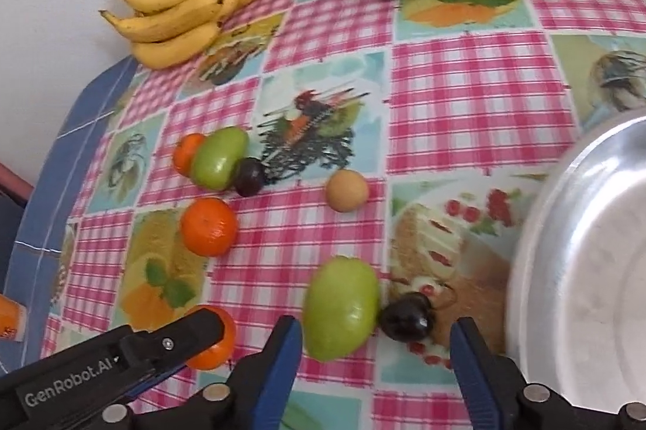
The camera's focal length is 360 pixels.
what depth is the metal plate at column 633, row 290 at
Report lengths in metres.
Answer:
about 0.151 metres
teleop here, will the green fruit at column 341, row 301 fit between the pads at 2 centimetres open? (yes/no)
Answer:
no
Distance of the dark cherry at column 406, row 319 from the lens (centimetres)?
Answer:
about 16.3 centimetres
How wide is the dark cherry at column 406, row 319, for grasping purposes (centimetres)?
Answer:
about 2.6 centimetres
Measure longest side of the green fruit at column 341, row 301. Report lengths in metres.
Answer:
about 0.051 metres
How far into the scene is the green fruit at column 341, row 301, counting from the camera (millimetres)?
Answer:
about 163 millimetres
